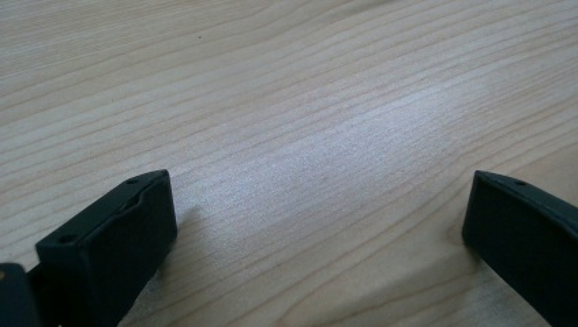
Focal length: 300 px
Work out how far the spot at pixel x=81, y=55 is from the camera's viewpoint. Give it in centimeters.
Answer: 13.2 cm
I want the one farther from the camera, the spot at pixel x=57, y=96 or the spot at pixel x=502, y=308.
Answer: The spot at pixel x=57, y=96
Looking from the camera, how much further away is the spot at pixel x=81, y=30 than the spot at pixel x=246, y=270 (centimeters)?
Answer: 4.6 cm
What's the depth to the spot at pixel x=237, y=105 (centimeters)?
Answer: 12.0 cm
How far apart, point to point, are the spot at pixel x=502, y=308 and the spot at pixel x=81, y=55 (centimeters)?
Answer: 18.8 cm
Depth estimate for the spot at pixel x=352, y=93, please. Give it in centimeters.
Answer: 12.2 cm
